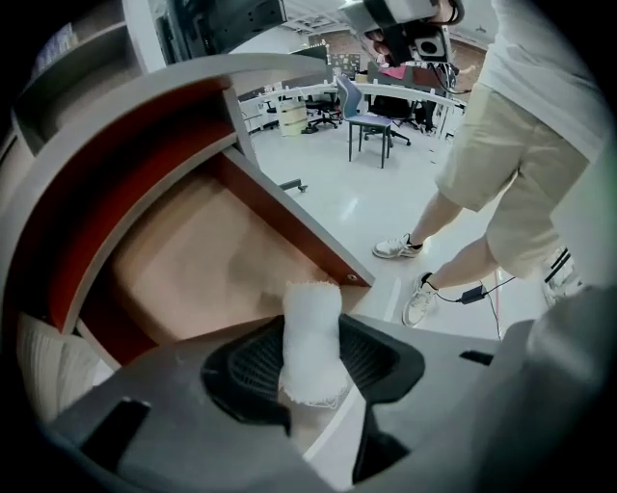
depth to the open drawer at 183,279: 11.5 cm
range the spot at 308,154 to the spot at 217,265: 182.4 cm
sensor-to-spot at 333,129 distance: 214.2 cm
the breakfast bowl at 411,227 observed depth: not found
